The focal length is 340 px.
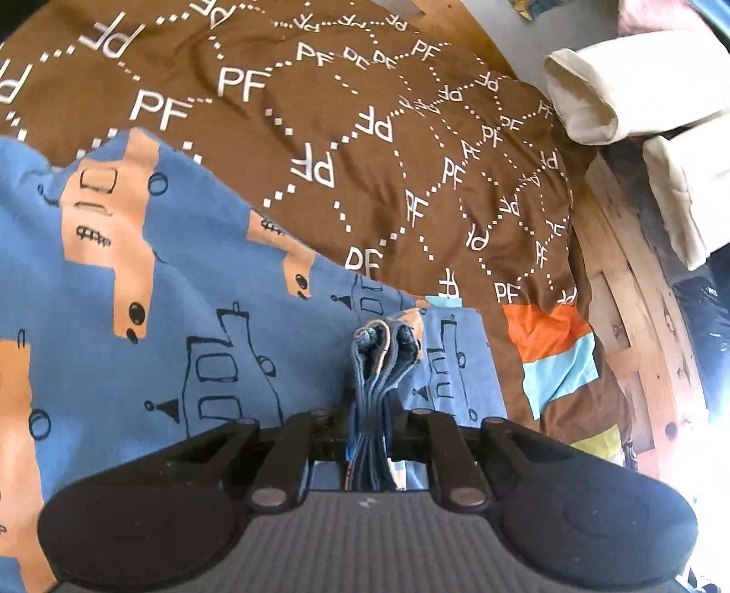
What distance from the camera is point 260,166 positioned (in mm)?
164

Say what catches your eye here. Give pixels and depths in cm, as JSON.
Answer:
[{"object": "brown blanket", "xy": [365, 137], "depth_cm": 20.8}]

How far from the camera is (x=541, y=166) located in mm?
364

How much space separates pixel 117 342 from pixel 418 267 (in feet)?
0.699

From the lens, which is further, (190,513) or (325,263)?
(325,263)

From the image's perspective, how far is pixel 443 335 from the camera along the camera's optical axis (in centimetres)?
23.2

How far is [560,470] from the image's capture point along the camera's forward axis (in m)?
0.063

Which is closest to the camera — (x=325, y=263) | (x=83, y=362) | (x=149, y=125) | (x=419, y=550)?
(x=419, y=550)

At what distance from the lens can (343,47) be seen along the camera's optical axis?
0.239 m

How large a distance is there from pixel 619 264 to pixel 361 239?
512mm

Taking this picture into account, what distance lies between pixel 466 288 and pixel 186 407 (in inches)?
10.04

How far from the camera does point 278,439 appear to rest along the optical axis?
0.084 meters

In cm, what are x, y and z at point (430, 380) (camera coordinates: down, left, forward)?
(3.8, -3.7, 20.1)

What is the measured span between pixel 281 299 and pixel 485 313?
214mm

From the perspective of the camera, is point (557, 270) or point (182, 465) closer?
point (182, 465)

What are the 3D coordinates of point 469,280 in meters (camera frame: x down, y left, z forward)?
(-0.034, -0.094, 0.309)

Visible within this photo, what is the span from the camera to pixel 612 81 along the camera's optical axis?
24.4 centimetres

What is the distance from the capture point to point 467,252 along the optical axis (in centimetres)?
31.7
